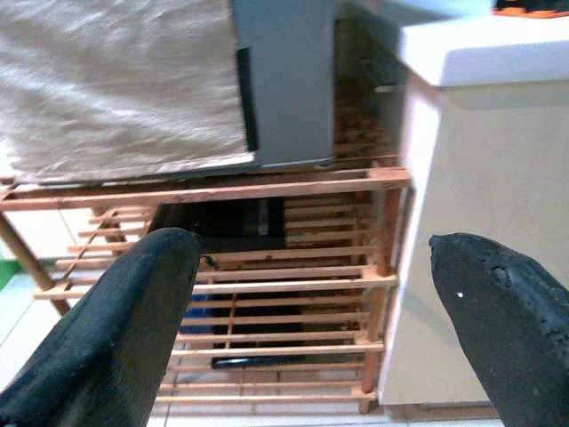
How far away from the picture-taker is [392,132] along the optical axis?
522 mm

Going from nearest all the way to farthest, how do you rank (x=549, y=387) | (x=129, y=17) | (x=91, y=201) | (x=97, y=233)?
(x=549, y=387), (x=129, y=17), (x=91, y=201), (x=97, y=233)

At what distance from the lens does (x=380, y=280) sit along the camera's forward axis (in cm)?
56.6

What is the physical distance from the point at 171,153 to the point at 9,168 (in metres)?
0.215

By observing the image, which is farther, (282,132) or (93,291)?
(282,132)

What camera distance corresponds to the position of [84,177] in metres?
0.469

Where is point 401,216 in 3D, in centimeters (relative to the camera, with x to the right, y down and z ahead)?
(16.3, 1.0, 49.5)

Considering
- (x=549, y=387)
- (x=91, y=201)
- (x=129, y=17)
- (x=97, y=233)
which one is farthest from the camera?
(x=97, y=233)

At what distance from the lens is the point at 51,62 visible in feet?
1.275

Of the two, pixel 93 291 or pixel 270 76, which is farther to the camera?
pixel 270 76

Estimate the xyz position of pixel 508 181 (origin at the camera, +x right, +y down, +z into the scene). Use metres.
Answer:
(0.276, -0.035, 0.437)

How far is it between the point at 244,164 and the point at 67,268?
1.425ft

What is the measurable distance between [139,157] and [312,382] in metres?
0.677

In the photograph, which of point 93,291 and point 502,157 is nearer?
point 93,291

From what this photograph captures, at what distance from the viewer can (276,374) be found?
0.882 meters

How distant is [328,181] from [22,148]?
0.389m

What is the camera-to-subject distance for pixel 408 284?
0.553m

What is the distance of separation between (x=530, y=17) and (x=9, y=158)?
2.165ft

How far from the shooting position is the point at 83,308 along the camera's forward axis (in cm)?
6.3

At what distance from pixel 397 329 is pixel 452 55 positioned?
460 millimetres

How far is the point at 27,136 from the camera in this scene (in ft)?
1.436

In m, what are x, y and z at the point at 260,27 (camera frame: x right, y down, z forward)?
(-0.024, -0.196, 0.383)

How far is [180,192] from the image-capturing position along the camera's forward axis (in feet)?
1.555
